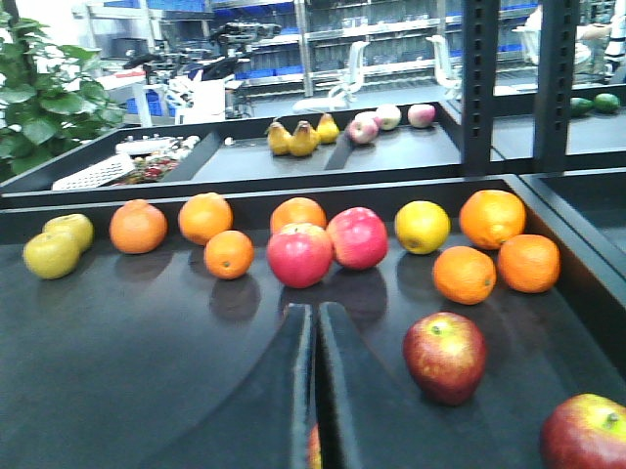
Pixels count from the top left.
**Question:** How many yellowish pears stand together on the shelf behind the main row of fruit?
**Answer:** There are three pears.

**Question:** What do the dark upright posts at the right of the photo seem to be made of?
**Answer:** Dark painted metal

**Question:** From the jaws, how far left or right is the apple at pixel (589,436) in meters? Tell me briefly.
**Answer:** About 0.190m right.

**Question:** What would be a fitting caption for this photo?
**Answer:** Assorted fruit on dark display trays

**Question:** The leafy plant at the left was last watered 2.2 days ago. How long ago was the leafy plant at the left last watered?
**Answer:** It was last watered 2.2 days ago.

